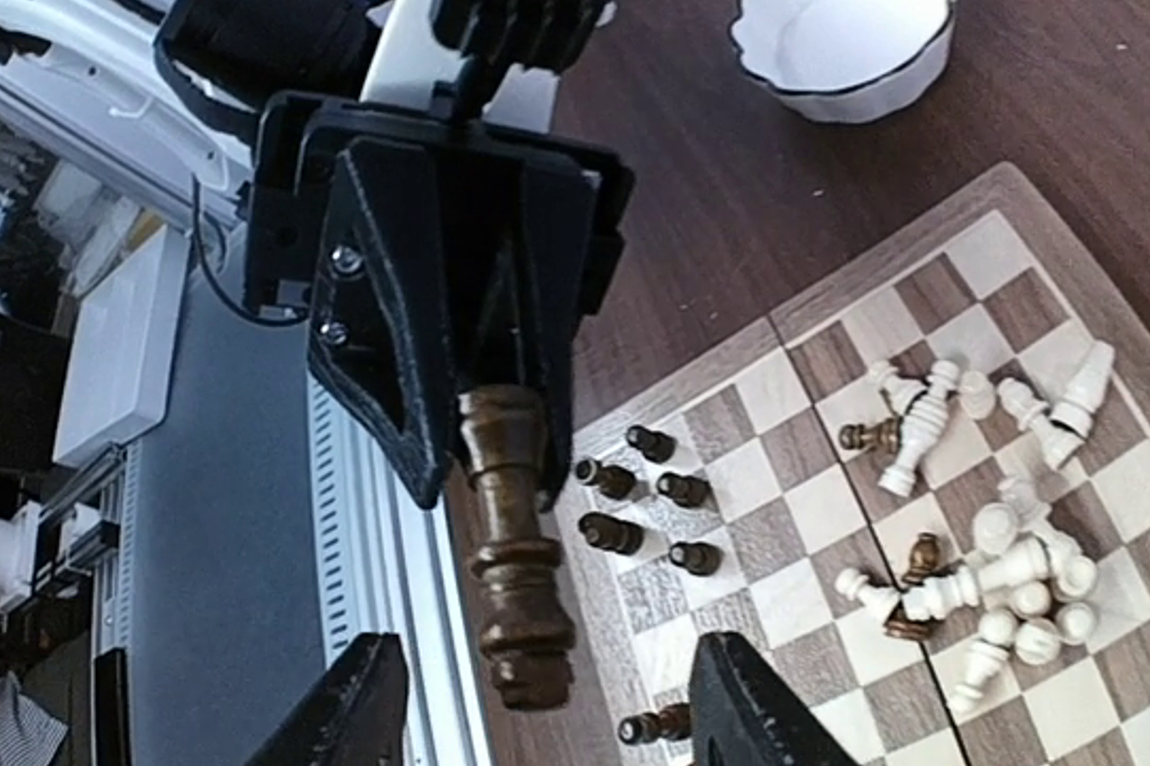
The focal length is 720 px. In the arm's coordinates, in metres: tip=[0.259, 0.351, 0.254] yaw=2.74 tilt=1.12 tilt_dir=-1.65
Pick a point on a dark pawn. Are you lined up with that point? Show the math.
Dark pawn: at (656, 446)
Spot straight below the gripper: (573, 674)
Error right in the image ≈ -0.074 m (measured in the arm's xy plane; from this camera angle, the point appears right of the landing spot)
Error up in the image ≈ 0.120 m
Image right, in the arm's axes = (cos(yaw), sin(yaw)) = (cos(2.74), sin(2.74)) = (-0.920, 0.391)
Image up, in the arm's axes = (-sin(yaw), cos(yaw)) = (-0.391, -0.920)
Move = error right × image right + error up × image up = -0.074 × (-0.920, 0.391) + 0.120 × (-0.391, -0.920) = (0.021, -0.139) m
Target = tip + move = (0.259, 0.351) + (0.021, -0.139) = (0.280, 0.212) m
Length of the move = √(0.021² + (-0.139)²) = 0.141 m
Lined up (within 0.02 m)? 0.141 ≥ 0.02, so no
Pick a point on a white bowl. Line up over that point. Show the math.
White bowl: at (845, 26)
Spot straight below the gripper: (573, 674)
Error right in the image ≈ 0.084 m
Error up in the image ≈ 0.350 m
Image right, in the arm's axes = (cos(yaw), sin(yaw)) = (cos(2.74), sin(2.74)) = (-0.920, 0.391)
Image up, in the arm's axes = (-sin(yaw), cos(yaw)) = (-0.391, -0.920)
Move = error right × image right + error up × image up = 0.084 × (-0.920, 0.391) + 0.350 × (-0.391, -0.920) = (-0.214, -0.289) m
Target = tip + move = (0.259, 0.351) + (-0.214, -0.289) = (0.045, 0.062) m
Length of the move = √((-0.214)² + (-0.289)²) = 0.360 m
Lined up before moving (within 0.02 m)? 0.360 ≥ 0.02, so no
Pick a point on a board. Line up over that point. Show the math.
Board: at (985, 283)
Spot straight below the gripper: (573, 674)
Error right in the image ≈ 0.093 m
Error up in the image ≈ 0.148 m
Image right, in the arm's axes = (cos(yaw), sin(yaw)) = (cos(2.74), sin(2.74)) = (-0.920, 0.391)
Image up, in the arm's axes = (-sin(yaw), cos(yaw)) = (-0.391, -0.920)
Move = error right × image right + error up × image up = 0.093 × (-0.920, 0.391) + 0.148 × (-0.391, -0.920) = (-0.143, -0.100) m
Target = tip + move = (0.259, 0.351) + (-0.143, -0.100) = (0.116, 0.251) m
Length of the move = √((-0.143)² + (-0.100)²) = 0.174 m
Lined up before moving (within 0.02 m)? 0.174 ≥ 0.02, so no
